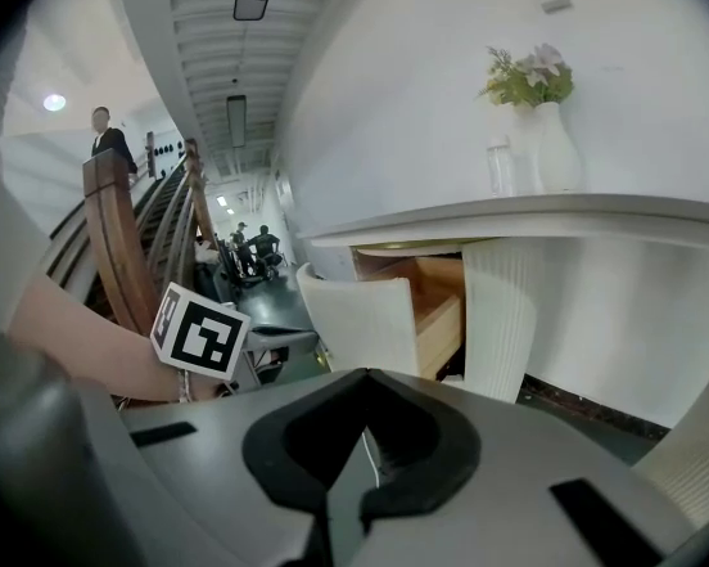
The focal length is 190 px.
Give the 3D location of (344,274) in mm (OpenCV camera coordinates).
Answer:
(-96, -88, 1899)

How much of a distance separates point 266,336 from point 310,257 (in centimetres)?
272.5

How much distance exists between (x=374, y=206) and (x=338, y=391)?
45.59 inches

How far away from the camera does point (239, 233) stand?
13.099ft

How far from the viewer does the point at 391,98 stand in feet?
2.253

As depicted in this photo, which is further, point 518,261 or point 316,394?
point 518,261

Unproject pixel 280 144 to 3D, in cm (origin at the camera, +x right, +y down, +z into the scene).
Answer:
(-116.0, -209.0, 248.9)

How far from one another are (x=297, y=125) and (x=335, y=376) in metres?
2.505

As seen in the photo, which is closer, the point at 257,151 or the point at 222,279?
the point at 222,279

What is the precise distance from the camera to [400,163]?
0.819 m

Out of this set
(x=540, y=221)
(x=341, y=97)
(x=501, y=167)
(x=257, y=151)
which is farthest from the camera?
(x=257, y=151)

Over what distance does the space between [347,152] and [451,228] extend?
52.42 inches

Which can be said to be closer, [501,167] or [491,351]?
[491,351]

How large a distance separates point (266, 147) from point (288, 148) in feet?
3.776

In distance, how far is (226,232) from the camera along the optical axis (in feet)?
14.249

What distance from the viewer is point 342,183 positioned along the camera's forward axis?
1.344 meters

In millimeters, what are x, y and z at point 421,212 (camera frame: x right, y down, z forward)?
(48, -51, 129)

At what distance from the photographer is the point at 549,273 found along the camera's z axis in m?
0.424

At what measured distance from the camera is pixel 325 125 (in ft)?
4.165

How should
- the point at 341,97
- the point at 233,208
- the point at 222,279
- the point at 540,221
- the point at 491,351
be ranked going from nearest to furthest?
the point at 540,221 < the point at 491,351 < the point at 341,97 < the point at 222,279 < the point at 233,208

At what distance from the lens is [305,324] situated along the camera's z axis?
172.9 centimetres

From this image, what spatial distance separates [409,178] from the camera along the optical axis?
807 mm

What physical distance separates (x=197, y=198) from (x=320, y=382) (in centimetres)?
308.1
